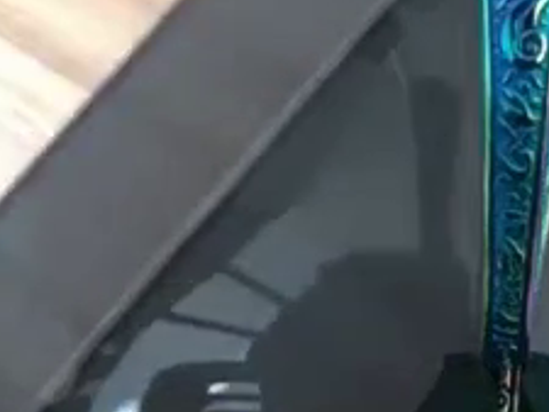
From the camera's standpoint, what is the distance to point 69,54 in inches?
7.02

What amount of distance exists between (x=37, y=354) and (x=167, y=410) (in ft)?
0.093

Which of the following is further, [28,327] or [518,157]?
[28,327]

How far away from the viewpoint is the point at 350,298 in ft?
0.533

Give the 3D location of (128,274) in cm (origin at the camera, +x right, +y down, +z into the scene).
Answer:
(-2.9, 1.4, 17.0)

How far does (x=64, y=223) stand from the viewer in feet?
0.570

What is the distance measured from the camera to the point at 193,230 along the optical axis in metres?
0.170

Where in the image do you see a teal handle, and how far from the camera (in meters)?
(523,49), 0.092 meters

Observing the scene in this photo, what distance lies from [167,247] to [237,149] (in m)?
0.025

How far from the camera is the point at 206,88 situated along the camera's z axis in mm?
174

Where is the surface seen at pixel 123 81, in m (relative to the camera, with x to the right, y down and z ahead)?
(-0.030, -0.026, 0.176)

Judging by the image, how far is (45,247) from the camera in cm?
17.4

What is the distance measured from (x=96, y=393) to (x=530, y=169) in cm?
10.7

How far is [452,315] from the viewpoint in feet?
0.525

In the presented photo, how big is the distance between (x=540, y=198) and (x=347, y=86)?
0.254 feet

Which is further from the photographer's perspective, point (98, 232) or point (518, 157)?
point (98, 232)

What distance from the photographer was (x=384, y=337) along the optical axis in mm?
161

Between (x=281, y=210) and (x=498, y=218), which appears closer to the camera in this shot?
(x=498, y=218)
